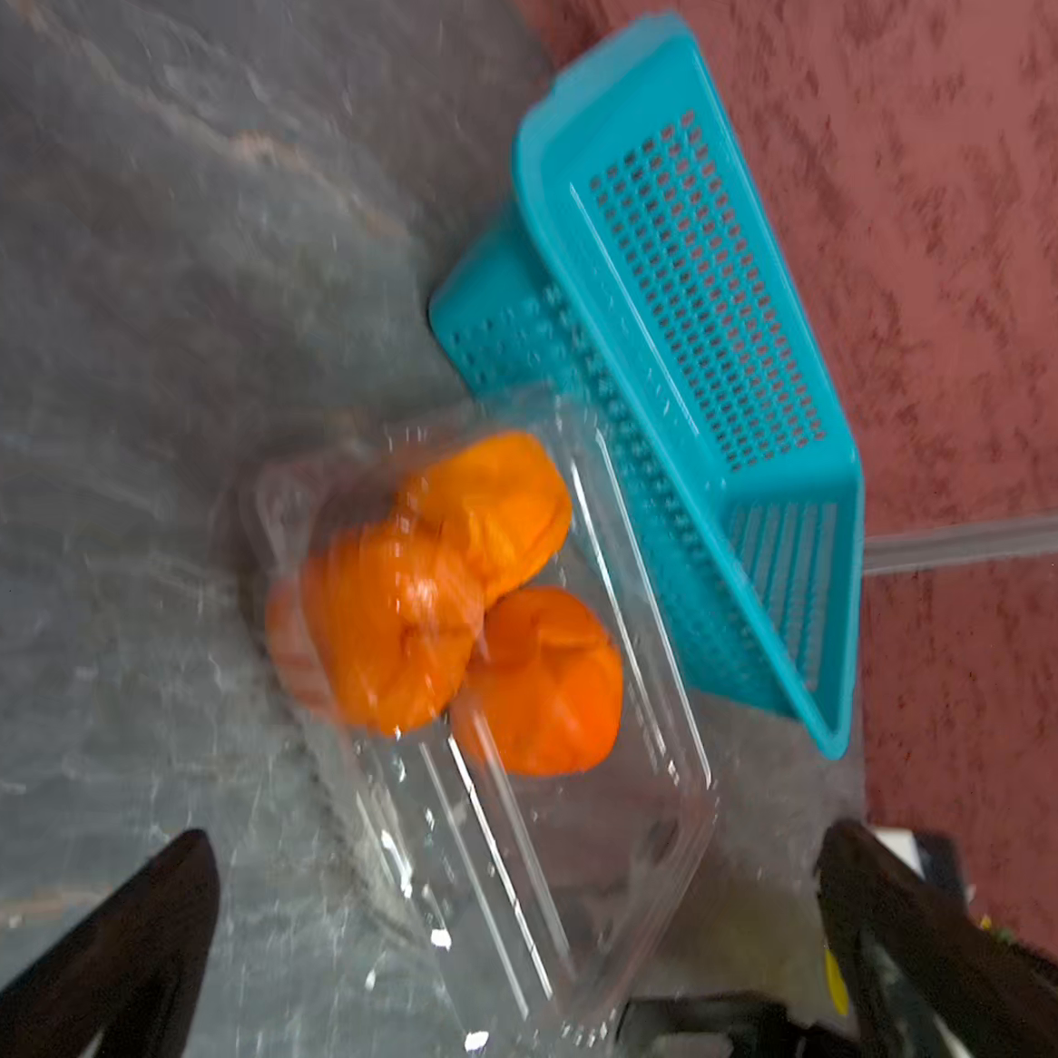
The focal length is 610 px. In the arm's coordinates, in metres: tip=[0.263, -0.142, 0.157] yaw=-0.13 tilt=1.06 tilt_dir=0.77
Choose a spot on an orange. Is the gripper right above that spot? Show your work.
Orange: pixel (547, 666)
Where the gripper would land: (164, 775)
Gap right in the image ≈ 0.111 m
Gap up in the image ≈ 0.033 m
Image right, in the arm's axes = (cos(yaw), sin(yaw)) = (cos(-0.13), sin(-0.13)) = (0.992, -0.130)
Image up, in the arm's axes = (-sin(yaw), cos(yaw)) = (0.130, 0.992)
Move = gap right × image right + gap up × image up = 0.111 × (0.992, -0.130) + 0.033 × (0.130, 0.992) = (0.114, 0.018) m
New position = tip + move = (0.263, -0.142) + (0.114, 0.018) = (0.377, -0.124) m
Distance to move = √(0.114² + 0.018²) = 0.115 m
Lined up (within 0.02 m)? 0.115 ≥ 0.02, so no
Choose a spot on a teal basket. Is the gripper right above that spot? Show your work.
Teal basket: pixel (620, 292)
Where the gripper would land: (164, 775)
Gap right in the image ≈ 0.263 m
Gap up in the image ≈ 0.293 m
Image right, in the arm's axes = (cos(yaw), sin(yaw)) = (cos(-0.13), sin(-0.13)) = (0.992, -0.130)
Image up, in the arm's axes = (-sin(yaw), cos(yaw)) = (0.130, 0.992)
Move = gap right × image right + gap up × image up = 0.263 × (0.992, -0.130) + 0.293 × (0.130, 0.992) = (0.299, 0.256) m
New position = tip + move = (0.263, -0.142) + (0.299, 0.256) = (0.562, 0.114) m
Distance to move = √(0.299² + 0.256²) = 0.394 m
Lined up (within 0.02 m)? 0.394 ≥ 0.02, so no
